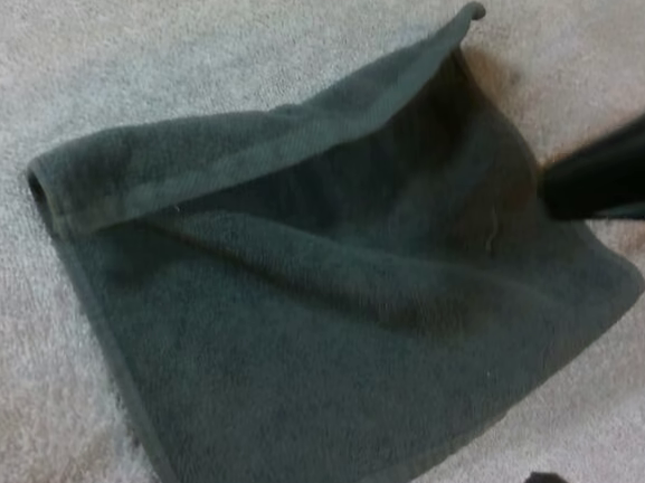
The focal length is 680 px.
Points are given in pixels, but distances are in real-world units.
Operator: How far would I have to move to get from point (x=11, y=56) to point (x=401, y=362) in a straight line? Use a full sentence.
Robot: The straight-line distance between point (x=11, y=56) and point (x=401, y=362) is 262 millimeters.
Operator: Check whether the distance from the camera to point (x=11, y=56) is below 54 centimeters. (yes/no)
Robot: Yes
